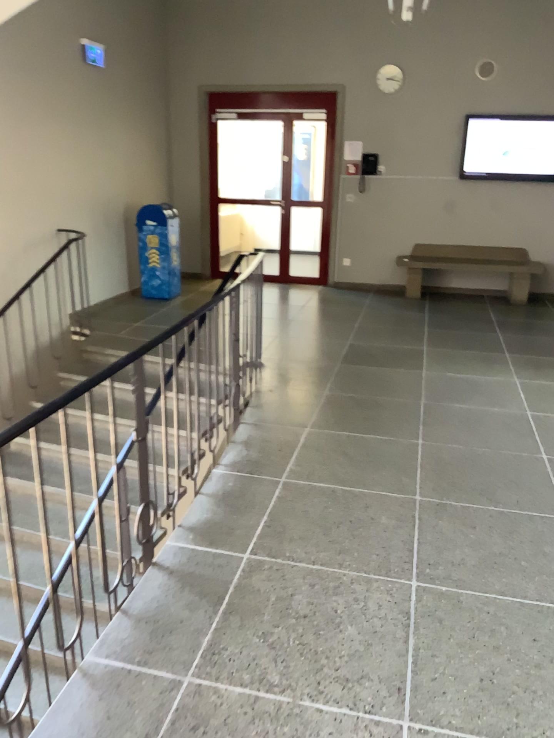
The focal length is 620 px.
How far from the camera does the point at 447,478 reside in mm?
3254

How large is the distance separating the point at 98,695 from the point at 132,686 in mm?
105

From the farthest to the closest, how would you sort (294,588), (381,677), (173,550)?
(173,550), (294,588), (381,677)

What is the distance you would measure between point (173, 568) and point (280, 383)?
2.30 m

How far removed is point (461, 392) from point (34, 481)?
2999 millimetres

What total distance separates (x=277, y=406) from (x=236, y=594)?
1943 mm

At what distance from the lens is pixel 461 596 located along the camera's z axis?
7.72 feet

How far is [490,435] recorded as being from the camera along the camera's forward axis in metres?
3.79

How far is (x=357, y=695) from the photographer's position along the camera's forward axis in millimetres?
1917

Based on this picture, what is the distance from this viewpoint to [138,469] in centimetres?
268

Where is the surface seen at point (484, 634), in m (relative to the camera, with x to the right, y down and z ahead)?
(0.73, 0.96, 2.17)

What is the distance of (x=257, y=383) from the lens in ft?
15.3

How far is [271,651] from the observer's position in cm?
208

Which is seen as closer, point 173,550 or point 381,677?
point 381,677

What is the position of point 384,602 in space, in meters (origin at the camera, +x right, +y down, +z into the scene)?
(0.41, 0.91, 2.32)

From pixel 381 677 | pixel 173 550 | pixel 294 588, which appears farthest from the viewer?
pixel 173 550

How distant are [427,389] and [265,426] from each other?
1.37 metres

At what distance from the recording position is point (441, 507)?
2.98m

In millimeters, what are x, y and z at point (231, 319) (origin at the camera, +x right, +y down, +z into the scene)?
(-293, -266, 4027)

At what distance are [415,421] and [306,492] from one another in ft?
3.89

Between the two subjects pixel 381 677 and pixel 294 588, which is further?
pixel 294 588

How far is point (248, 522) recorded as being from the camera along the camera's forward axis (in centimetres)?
285
